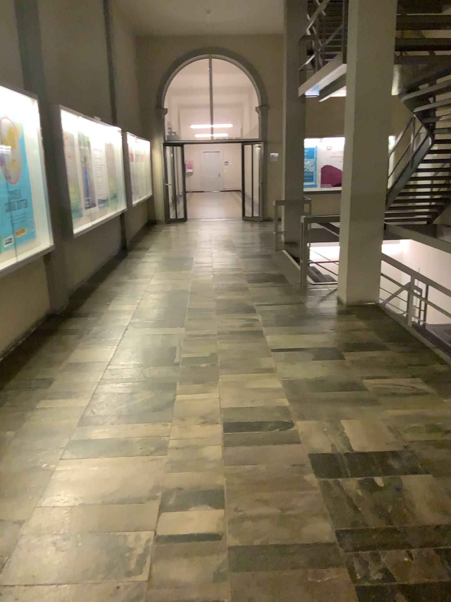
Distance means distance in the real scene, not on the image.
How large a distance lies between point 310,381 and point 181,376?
957 mm

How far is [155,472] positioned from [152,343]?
76.4 inches

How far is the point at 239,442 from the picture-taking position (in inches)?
111

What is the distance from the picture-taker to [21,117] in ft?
14.1

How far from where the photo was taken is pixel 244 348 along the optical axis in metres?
4.27

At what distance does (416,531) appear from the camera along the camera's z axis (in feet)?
6.88

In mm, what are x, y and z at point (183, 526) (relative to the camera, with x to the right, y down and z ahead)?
(-178, 1002, 2150)

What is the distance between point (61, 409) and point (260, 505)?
1590 mm

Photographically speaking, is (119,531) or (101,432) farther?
(101,432)

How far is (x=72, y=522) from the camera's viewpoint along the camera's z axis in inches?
86.3

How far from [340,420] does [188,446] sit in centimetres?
95

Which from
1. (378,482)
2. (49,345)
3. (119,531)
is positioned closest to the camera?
(119,531)

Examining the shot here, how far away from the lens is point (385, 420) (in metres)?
3.02

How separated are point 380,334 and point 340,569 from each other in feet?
9.52

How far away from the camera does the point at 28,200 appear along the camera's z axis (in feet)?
14.7

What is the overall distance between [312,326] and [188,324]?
1.20 meters

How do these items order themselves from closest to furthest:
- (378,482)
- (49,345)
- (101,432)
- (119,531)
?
(119,531), (378,482), (101,432), (49,345)

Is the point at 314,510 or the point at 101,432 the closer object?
the point at 314,510

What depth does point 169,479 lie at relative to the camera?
8.18ft

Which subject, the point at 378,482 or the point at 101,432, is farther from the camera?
the point at 101,432

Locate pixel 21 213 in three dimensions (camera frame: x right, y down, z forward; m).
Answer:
(-1.80, -0.71, 4.41)

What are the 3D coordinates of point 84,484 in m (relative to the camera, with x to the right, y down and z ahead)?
(-0.69, 0.94, 2.46)

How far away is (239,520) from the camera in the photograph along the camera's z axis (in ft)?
7.16
